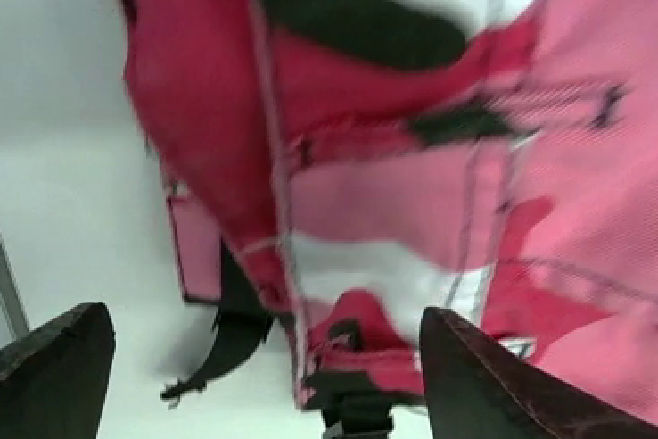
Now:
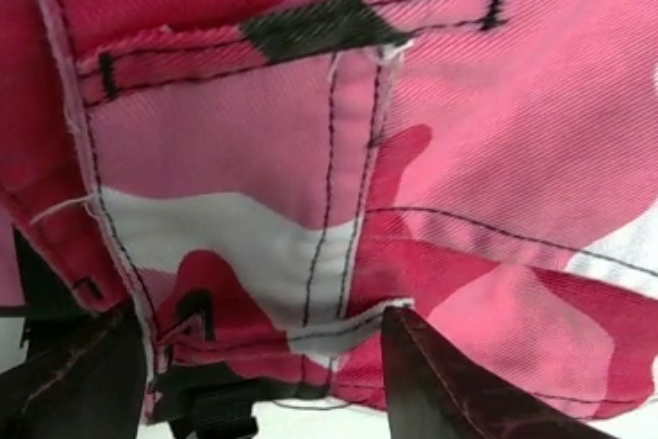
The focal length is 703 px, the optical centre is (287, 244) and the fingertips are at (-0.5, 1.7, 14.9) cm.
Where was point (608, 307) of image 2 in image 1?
out of view
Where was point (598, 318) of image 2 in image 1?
out of view
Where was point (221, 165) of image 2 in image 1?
[381, 219]
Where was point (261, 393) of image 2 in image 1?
[397, 399]
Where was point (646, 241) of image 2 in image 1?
out of view
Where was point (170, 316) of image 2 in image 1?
[324, 333]
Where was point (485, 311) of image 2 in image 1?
[604, 353]
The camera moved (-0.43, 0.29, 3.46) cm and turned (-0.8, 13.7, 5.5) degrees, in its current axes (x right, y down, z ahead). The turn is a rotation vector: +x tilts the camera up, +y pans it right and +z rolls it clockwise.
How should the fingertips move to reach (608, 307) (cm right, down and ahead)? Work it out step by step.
Same point in image 1: out of view, so can't triangulate
Depth by eye: about 16.0 cm
Right of the camera = (x - centre x) * depth / focal length = (608 - 287) * 16.0 / 703 = 7.3 cm
Down from the camera = (y - centre y) * depth / focal length = (307 - 244) * 16.0 / 703 = 1.4 cm
From the fingertips = (right, down, depth) - fingertips = (7.3, 1.4, 16.0) - (-0.5, 1.7, 14.9) = (7.8, -0.3, 1.1) cm
If I closed now, would that point be between the fingertips? no
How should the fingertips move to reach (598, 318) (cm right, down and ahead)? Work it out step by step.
Same point in image 1: out of view, so can't triangulate
Depth by eye: about 16.2 cm
Right of the camera = (x - centre x) * depth / focal length = (598 - 287) * 16.2 / 703 = 7.2 cm
Down from the camera = (y - centre y) * depth / focal length = (318 - 244) * 16.2 / 703 = 1.7 cm
From the fingertips = (right, down, depth) - fingertips = (7.2, 1.7, 16.2) - (-0.5, 1.7, 14.9) = (7.7, 0.0, 1.3) cm
If I closed now, would that point be between the fingertips? no
